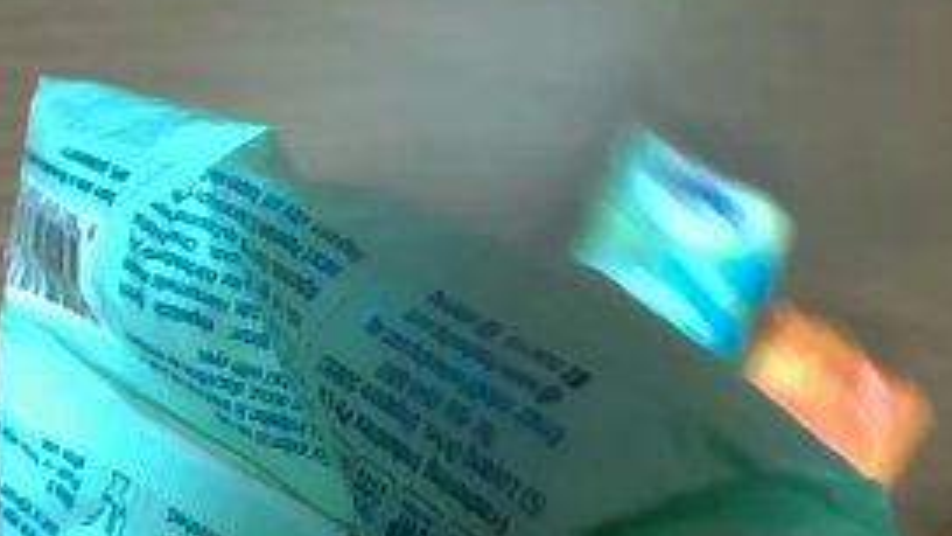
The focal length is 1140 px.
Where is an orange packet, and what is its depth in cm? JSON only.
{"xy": [813, 369], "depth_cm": 31.6}
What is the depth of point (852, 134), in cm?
34.2
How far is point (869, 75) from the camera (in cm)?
34.2
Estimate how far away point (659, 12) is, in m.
0.341
